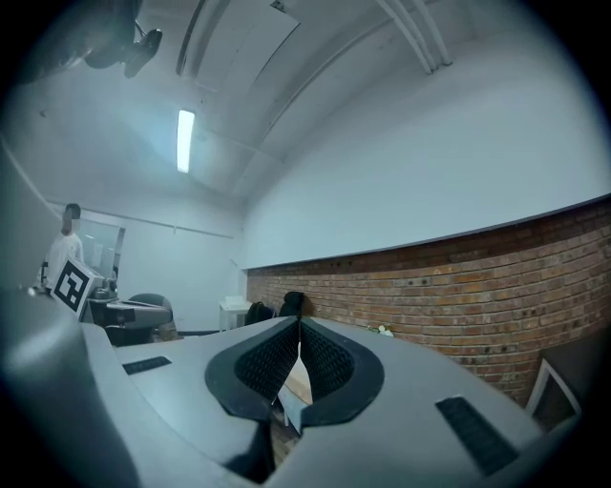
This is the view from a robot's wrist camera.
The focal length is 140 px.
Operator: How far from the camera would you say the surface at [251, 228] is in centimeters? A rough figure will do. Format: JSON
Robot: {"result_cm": 277}
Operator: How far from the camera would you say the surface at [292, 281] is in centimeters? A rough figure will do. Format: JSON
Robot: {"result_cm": 173}
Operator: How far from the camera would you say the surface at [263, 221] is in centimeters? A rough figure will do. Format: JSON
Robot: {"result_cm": 231}
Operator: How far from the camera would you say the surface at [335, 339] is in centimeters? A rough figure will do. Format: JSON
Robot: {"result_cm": 8}
